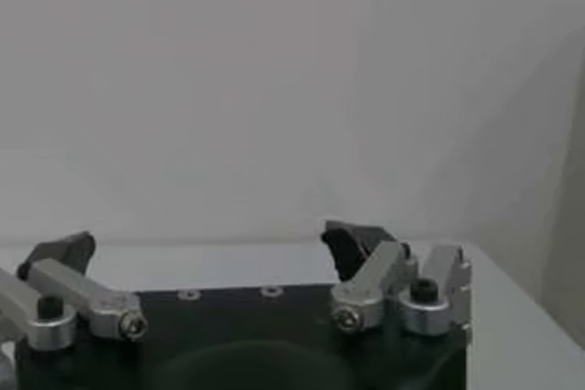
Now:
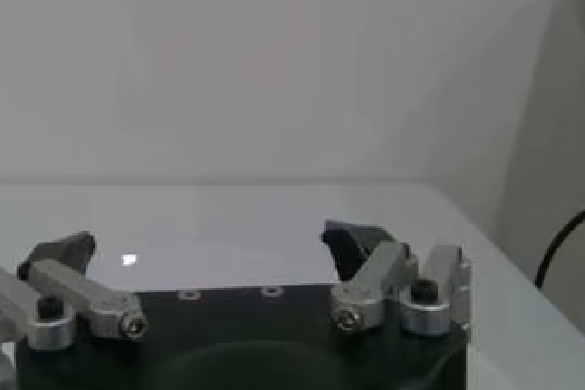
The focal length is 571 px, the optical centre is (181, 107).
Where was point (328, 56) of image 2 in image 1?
[352, 111]
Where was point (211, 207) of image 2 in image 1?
[237, 270]
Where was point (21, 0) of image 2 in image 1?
[46, 66]
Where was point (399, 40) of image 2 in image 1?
[425, 93]
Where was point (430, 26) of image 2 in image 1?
[457, 78]
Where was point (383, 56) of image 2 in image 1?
[410, 110]
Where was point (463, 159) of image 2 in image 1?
[502, 215]
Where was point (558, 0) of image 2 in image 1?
out of view
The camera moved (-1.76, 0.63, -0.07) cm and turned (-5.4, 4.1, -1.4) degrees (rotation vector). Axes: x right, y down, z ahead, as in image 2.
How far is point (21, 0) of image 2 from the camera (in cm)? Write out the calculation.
Same point in image 1: (46, 66)
Lens distortion: small
With the camera's turn undone = (46, 66) rotated by (5.4, -4.1, 1.4) degrees = (2, 6)
Shift in x = 2 − 21 = -19 px
Pixels from centre = 2 − 181 = -179 px
Depth = (focal length × move right − pixels from centre × move ahead) / shift = (571 × (-1.76) − (-179) × (-0.07)) / (-19) = (-1004.96 − 12.53) / (-19) = -1017.49 / (-19) = 53.6 cm
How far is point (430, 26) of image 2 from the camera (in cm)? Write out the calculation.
Same point in image 1: (457, 78)
Lens distortion: small
With the camera's turn undone = (457, 78) rotated by (5.4, -4.1, 1.4) degrees = (412, 32)
Shift in x = 412 − 430 = -18 px
Pixels from centre = 412 − 181 = 231 px
Depth = (focal length × move right − pixels from centre × move ahead) / shift = (571 × (-1.76) − 231 × (-0.07)) / (-18) = (-1004.96 − (-16.17)) / (-18) = -988.79 / (-18) = 54.9 cm
